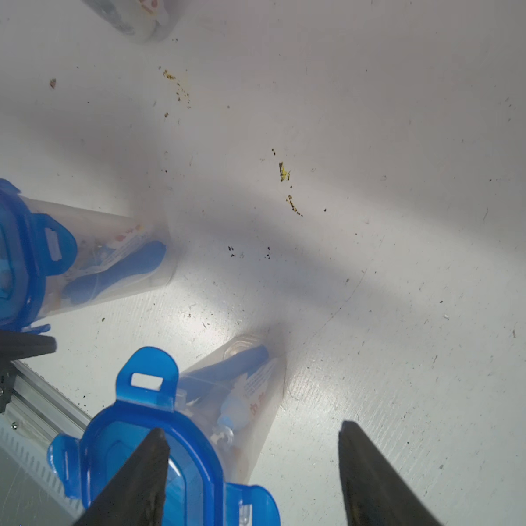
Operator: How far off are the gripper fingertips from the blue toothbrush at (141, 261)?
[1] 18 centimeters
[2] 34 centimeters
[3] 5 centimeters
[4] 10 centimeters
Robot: [1]
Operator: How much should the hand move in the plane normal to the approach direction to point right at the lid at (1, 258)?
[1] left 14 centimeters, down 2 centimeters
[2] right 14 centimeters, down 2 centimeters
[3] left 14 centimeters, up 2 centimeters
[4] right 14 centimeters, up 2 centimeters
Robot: [3]
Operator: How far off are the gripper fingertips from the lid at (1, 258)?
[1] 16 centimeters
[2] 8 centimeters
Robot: [1]
